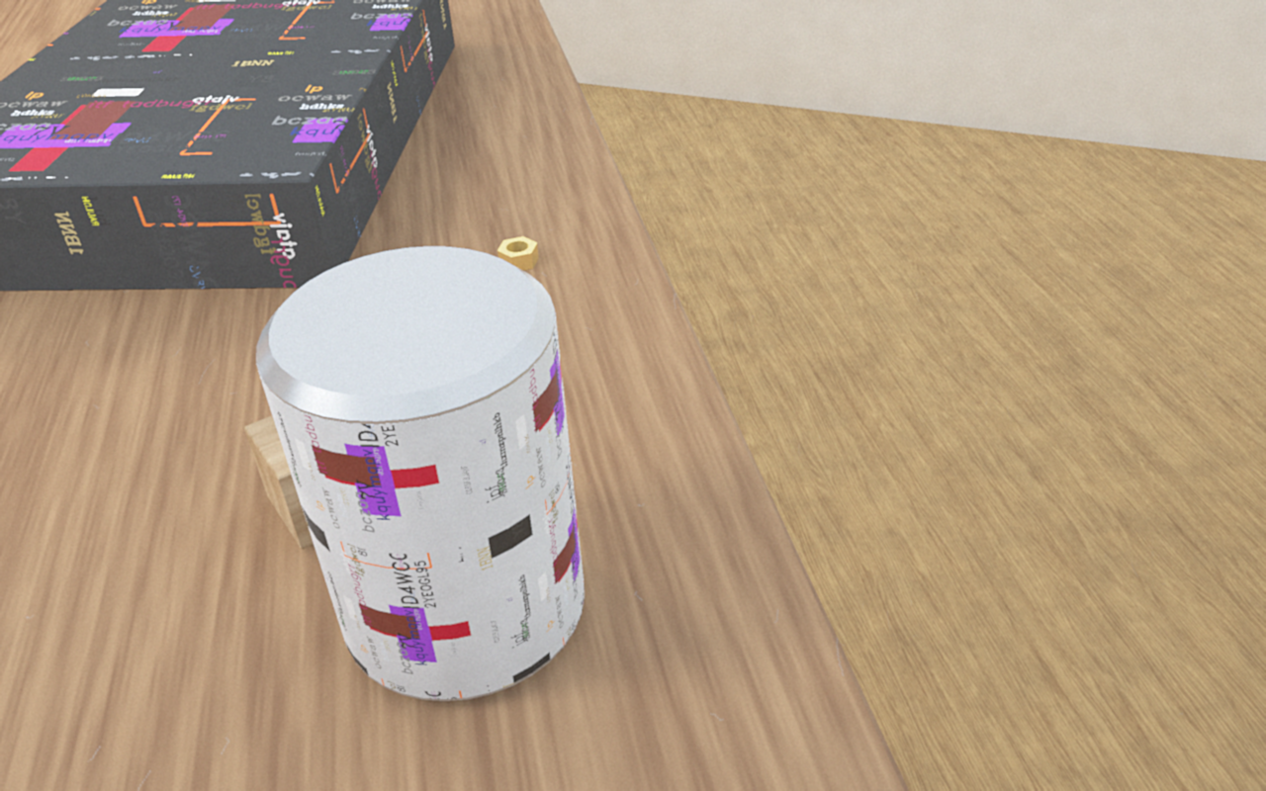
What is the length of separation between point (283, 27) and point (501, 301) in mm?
421

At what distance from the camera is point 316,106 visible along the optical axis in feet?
1.702

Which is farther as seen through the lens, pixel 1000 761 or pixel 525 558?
pixel 1000 761

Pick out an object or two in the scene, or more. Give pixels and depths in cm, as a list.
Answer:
- nut [519,252]: 49.0 cm

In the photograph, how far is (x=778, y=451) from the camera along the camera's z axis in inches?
69.71

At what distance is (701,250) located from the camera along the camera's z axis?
7.506 feet

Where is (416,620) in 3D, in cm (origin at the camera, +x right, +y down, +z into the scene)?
(-5.7, 5.9, 28.3)

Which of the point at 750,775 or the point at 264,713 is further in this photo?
the point at 264,713

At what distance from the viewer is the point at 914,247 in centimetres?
225.9

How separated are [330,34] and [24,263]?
20.8 cm

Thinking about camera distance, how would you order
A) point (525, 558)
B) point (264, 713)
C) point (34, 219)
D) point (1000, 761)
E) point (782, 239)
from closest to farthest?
point (525, 558), point (264, 713), point (34, 219), point (1000, 761), point (782, 239)

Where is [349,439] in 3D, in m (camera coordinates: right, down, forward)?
(-0.064, 0.010, 0.246)

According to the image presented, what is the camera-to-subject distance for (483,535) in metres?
0.270

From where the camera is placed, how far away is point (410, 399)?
0.795 feet

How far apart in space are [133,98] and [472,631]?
15.17 inches

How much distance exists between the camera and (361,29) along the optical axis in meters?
0.602

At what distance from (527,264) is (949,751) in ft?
3.469

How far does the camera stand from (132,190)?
46.3 centimetres
